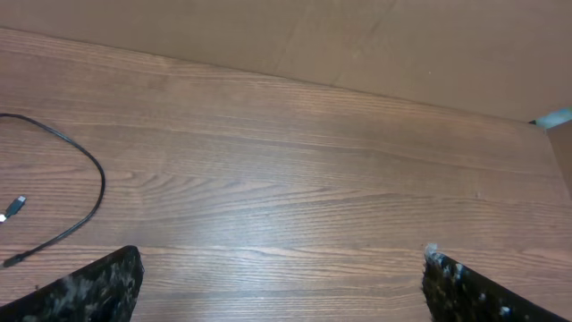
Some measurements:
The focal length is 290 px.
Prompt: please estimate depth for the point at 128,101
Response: Around 21.2 inches.

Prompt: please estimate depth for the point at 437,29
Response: Around 21.7 inches.

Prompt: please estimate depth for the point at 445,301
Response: Around 3.3 inches.

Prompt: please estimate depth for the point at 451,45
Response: Around 23.2 inches.

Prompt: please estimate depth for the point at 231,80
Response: Around 24.5 inches.

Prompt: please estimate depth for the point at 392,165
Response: Around 26.7 inches.

